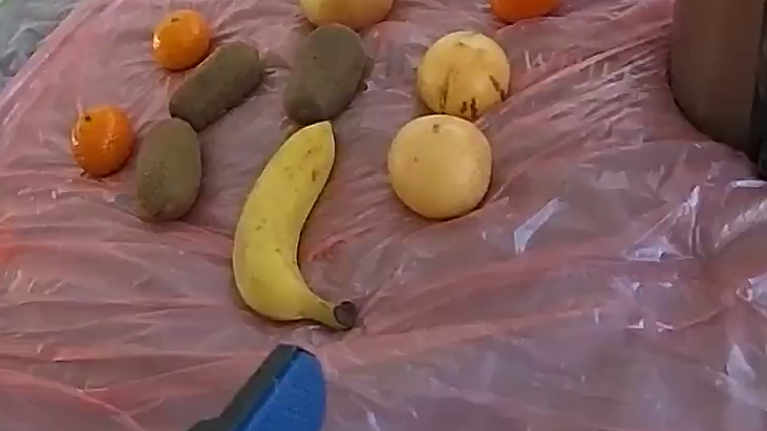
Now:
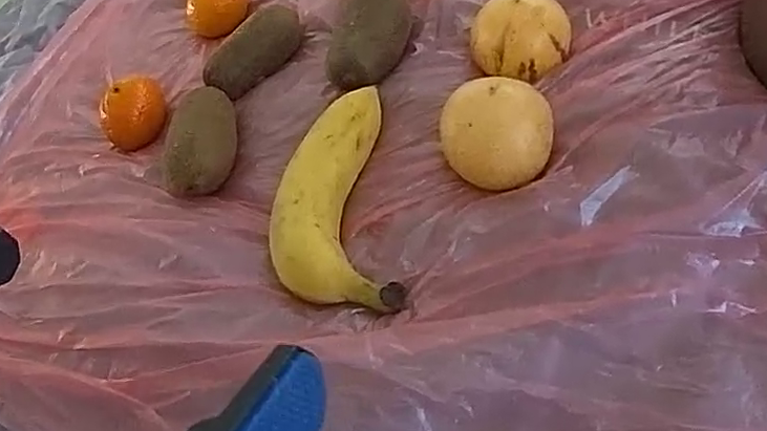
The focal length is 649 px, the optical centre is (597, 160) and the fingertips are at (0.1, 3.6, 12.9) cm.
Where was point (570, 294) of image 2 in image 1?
[505, 312]
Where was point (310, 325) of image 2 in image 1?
[271, 340]
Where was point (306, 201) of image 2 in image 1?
[268, 227]
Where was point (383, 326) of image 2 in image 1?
[337, 341]
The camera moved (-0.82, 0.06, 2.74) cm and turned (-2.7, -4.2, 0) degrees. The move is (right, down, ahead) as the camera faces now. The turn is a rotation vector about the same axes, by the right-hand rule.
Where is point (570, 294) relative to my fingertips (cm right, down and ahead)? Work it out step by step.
In image 1: (505, 312)
Lens distortion: too large to triangulate
Depth by eye: about 22.5 cm
Right of the camera = (x - centre x) * depth / focal length = (570 - 597) * 22.5 / 649 = -0.9 cm
Down from the camera = (y - centre y) * depth / focal length = (294 - 160) * 22.5 / 649 = 4.6 cm
Offset = (right, down, depth) - fingertips = (-0.9, 4.6, 22.5) - (0.1, 3.6, 12.9) = (-1.0, 1.0, 9.6) cm
Between the fingers? no
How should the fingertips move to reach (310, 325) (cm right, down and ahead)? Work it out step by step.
In image 1: (271, 340)
Lens distortion: too large to triangulate
Depth by eye: about 22.7 cm
Right of the camera: about -11.1 cm
Down from the camera: about 6.4 cm
Offset = (right, down, depth) - fingertips = (-11.1, 6.4, 22.7) - (0.1, 3.6, 12.9) = (-11.2, 2.8, 9.8) cm
Between the fingers? no
